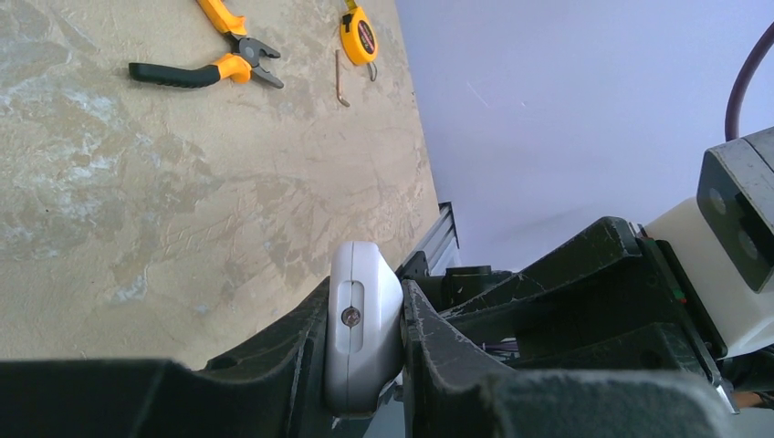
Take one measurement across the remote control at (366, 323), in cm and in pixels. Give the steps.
Actual size ~ 4.6 cm
Edge pixels: (361, 415), (371, 241)
Apparent size = sqrt((371 - 361)**2 + (415 - 241)**2) = 174 px
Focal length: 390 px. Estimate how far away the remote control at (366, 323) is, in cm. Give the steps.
Depth = focal length * actual size / apparent size = 390 * 4.6 / 174 = 10.3 cm
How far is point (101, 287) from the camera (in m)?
0.201
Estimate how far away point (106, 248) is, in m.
0.204
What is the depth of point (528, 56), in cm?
63.7
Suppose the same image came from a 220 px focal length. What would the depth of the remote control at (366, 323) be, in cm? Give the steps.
Depth = focal length * actual size / apparent size = 220 * 4.6 / 174 = 5.8 cm
